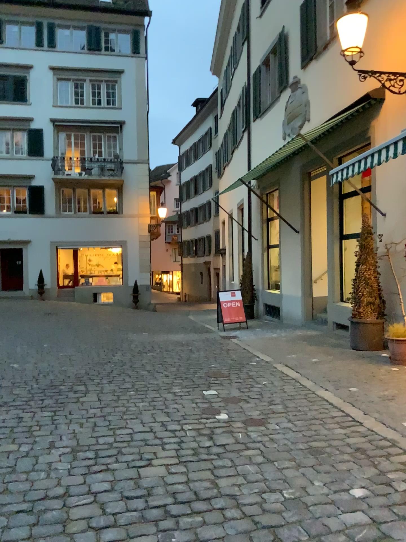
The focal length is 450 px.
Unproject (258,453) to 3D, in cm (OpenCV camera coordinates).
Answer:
(40, 136, 324)

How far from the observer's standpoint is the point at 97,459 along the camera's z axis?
3105mm

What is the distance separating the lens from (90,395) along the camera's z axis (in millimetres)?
4621

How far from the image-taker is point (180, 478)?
9.34 ft

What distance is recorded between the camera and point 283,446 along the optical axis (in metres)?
3.36

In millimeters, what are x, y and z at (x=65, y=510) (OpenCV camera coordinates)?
(-750, 1346, 2463)

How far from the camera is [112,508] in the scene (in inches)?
98.1

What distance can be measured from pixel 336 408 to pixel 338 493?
1628 mm

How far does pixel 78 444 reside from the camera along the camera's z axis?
3.37 meters

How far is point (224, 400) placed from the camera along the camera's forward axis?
4.57 m

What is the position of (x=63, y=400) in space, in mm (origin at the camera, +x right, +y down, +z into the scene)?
(-1383, 1345, 4469)

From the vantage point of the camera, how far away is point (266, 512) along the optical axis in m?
2.46

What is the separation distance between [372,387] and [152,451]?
2.70 meters

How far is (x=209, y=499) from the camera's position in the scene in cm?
260
